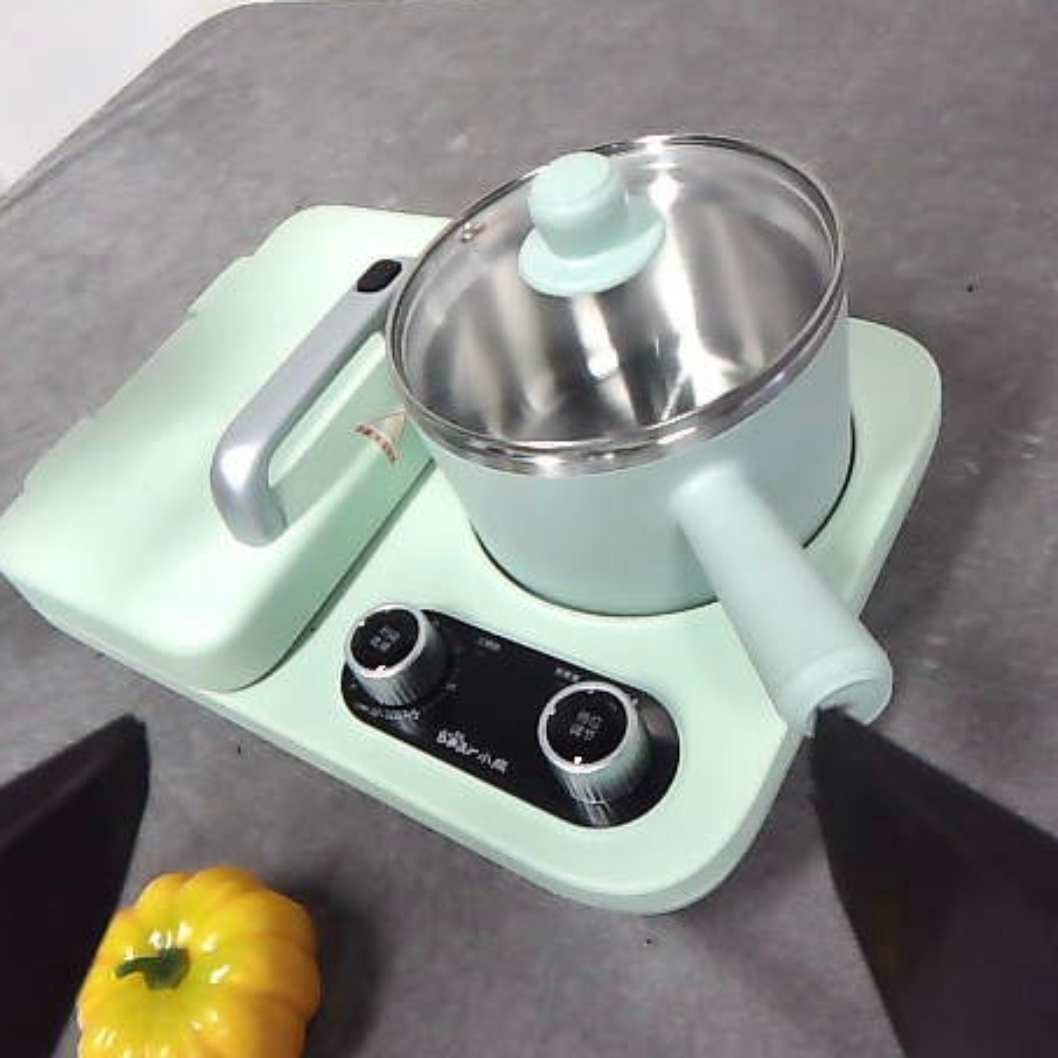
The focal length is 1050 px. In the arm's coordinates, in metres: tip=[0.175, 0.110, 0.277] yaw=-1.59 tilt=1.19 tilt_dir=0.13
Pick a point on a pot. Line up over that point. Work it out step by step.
Pot: pixel (659, 486)
Spot straight below the gripper: below the image
Gap right in the image ~ 0.011 m
Gap up in the image ~ 0.162 m
Image right, in the arm's axes = (cos(yaw), sin(yaw)) = (cos(-1.59), sin(-1.59)) = (-0.019, -1.000)
Image up, in the arm's axes = (-sin(yaw), cos(yaw)) = (1.000, -0.019)
Move = gap right * image right + gap up * image up = 0.011 * (-0.019, -1.000) + 0.162 * (1.000, -0.019) = (0.162, -0.014) m
New position = tip + move = (0.175, 0.110) + (0.162, -0.014) = (0.337, 0.096) m
Length of the move = sqrt(0.162**2 + (-0.014)**2) = 0.163 m
Lined up to begin with (within 0.02 m)? 0.163 >= 0.02, so no
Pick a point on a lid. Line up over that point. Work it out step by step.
Lid: pixel (613, 288)
Spot straight below the gripper: below the image
Gap right in the image ~ 0.008 m
Gap up in the image ~ 0.243 m
Image right, in the arm's axes = (cos(yaw), sin(yaw)) = (cos(-1.59), sin(-1.59)) = (-0.019, -1.000)
Image up, in the arm's axes = (-sin(yaw), cos(yaw)) = (1.000, -0.019)
Move = gap right * image right + gap up * image up = 0.008 * (-0.019, -1.000) + 0.243 * (1.000, -0.019) = (0.243, -0.013) m
New position = tip + move = (0.175, 0.110) + (0.243, -0.013) = (0.418, 0.097) m
Length of the move = sqrt(0.243**2 + (-0.013)**2) = 0.243 m
Lined up to begin with (within 0.02 m)? 0.243 >= 0.02, so no
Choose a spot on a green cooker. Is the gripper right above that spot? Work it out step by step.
Green cooker: pixel (764, 781)
Spot straight below the gripper: below the image
Gap right in the image ~ 0.020 m
Gap up in the image ~ 0.102 m
Image right, in the arm's axes = (cos(yaw), sin(yaw)) = (cos(-1.59), sin(-1.59)) = (-0.019, -1.000)
Image up, in the arm's axes = (-sin(yaw), cos(yaw)) = (1.000, -0.019)
Move = gap right * image right + gap up * image up = 0.020 * (-0.019, -1.000) + 0.102 * (1.000, -0.019) = (0.102, -0.022) m
New position = tip + move = (0.175, 0.110) + (0.102, -0.022) = (0.277, 0.088) m
Length of the move = sqrt(0.102**2 + (-0.022)**2) = 0.104 m
Lined up (within 0.02 m)? 0.104 >= 0.02, so no
